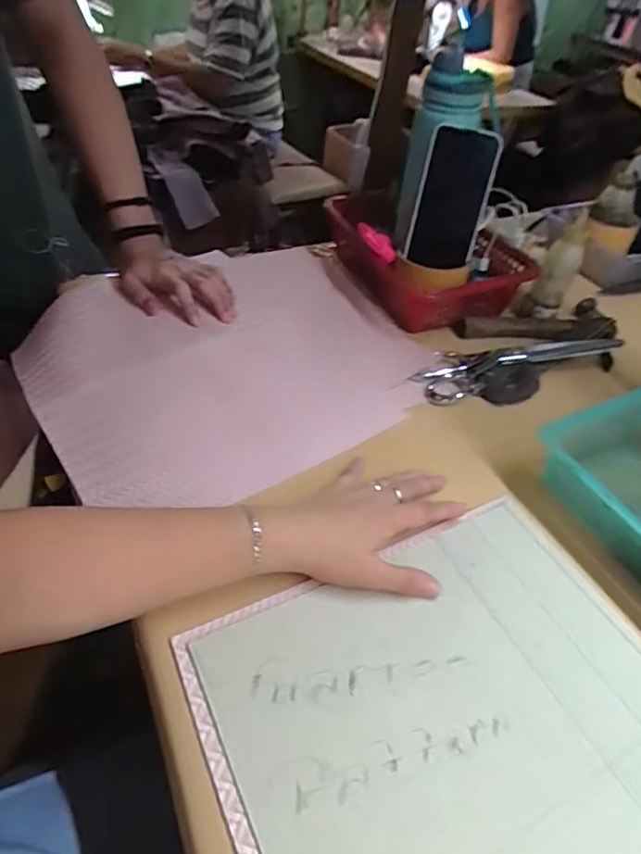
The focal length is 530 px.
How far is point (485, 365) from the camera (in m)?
0.58
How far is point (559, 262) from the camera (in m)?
0.62
